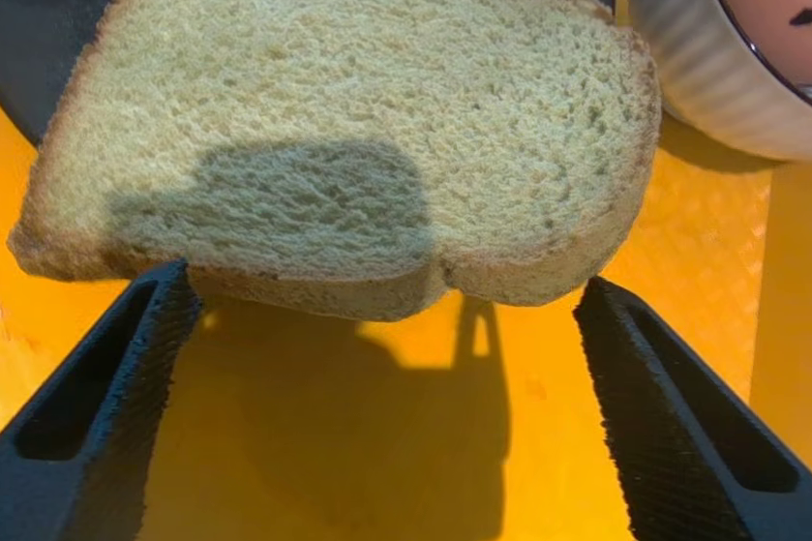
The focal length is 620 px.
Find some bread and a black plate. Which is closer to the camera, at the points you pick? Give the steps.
Bread: pixel (364, 135), depth ≈ 12.6 cm
Black plate: pixel (24, 11), depth ≈ 16.4 cm
Depths: 12.6 < 16.4
Closer: bread
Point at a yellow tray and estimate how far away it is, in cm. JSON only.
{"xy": [389, 502], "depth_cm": 18.1}
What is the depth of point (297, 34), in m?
0.136
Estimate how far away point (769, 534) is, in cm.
7.2
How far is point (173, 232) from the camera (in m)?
0.126
